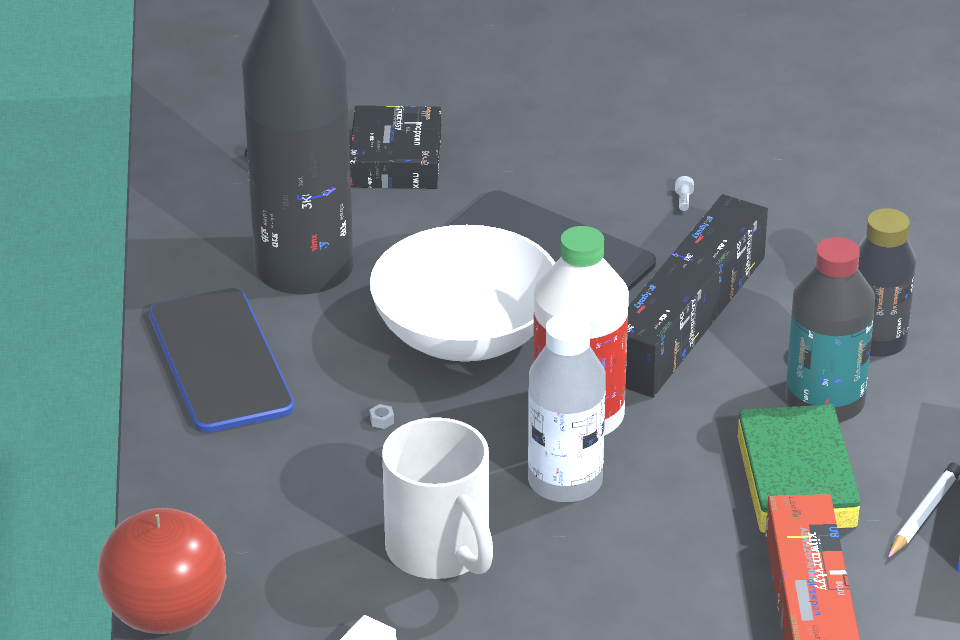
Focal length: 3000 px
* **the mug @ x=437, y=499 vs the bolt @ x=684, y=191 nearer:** The mug.
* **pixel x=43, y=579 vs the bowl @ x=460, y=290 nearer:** The bowl @ x=460, y=290.
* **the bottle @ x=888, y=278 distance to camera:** 2.2 m.
